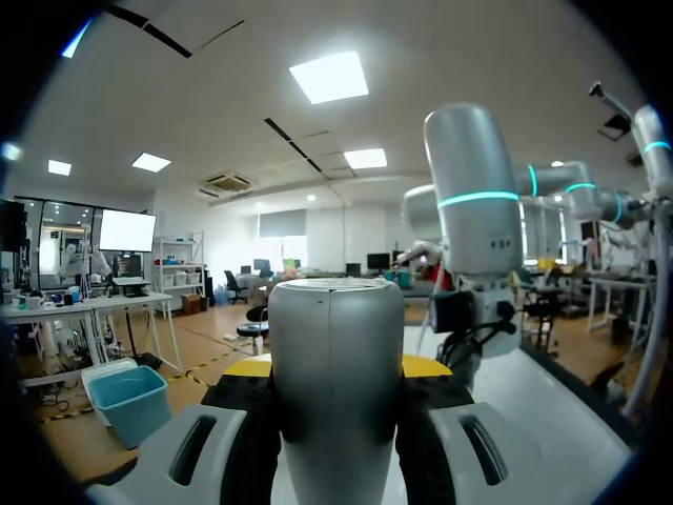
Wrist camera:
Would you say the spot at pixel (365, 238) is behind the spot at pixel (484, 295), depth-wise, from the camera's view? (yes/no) yes
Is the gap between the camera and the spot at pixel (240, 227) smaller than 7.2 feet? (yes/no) no
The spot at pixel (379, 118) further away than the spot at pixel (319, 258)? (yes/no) no
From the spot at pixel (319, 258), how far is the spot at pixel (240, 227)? About 7 feet apart.
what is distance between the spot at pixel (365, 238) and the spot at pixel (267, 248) Roughly 8 feet in a straight line.
